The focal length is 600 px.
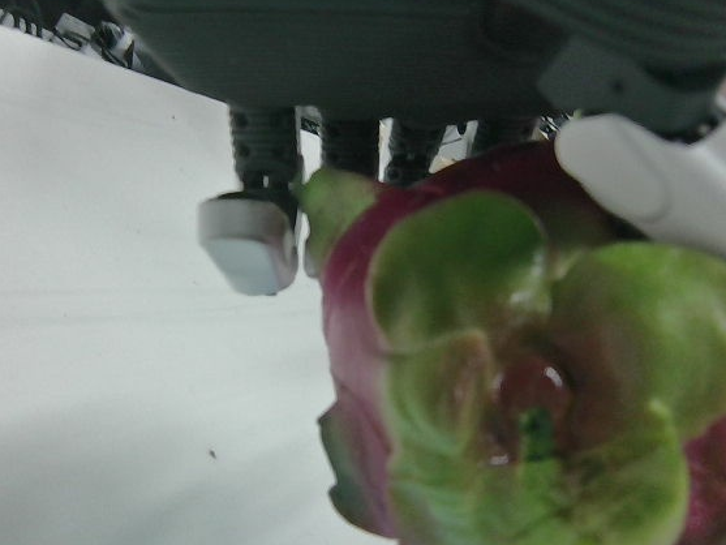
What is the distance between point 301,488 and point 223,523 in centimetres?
9.6

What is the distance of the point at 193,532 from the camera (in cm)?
41.2

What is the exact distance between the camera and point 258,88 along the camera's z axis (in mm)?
97

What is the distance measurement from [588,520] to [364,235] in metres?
0.052

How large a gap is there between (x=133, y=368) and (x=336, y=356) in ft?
1.359

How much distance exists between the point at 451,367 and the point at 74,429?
38.8 cm

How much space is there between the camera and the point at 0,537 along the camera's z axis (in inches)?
12.76

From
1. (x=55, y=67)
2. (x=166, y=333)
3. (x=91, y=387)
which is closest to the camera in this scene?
(x=91, y=387)

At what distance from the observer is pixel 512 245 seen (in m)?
0.085

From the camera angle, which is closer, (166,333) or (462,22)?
(462,22)

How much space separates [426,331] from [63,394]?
397mm

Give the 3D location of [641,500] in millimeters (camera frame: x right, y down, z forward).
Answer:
(35, 29, 77)

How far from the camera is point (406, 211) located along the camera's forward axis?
3.75 inches

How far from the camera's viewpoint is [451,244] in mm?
87

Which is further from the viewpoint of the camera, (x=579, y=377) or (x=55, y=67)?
(x=55, y=67)

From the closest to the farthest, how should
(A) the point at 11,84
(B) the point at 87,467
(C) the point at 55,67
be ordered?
1. (B) the point at 87,467
2. (A) the point at 11,84
3. (C) the point at 55,67

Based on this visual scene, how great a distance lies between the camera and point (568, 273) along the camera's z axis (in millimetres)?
85

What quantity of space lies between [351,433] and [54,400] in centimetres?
37.1

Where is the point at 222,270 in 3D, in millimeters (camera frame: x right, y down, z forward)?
(-33, 0, 139)

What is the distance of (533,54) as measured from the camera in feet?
0.278

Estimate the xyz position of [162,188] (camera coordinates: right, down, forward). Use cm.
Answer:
(-22.5, -9.4, 67.2)

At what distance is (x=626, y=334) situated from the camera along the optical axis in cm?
7.8
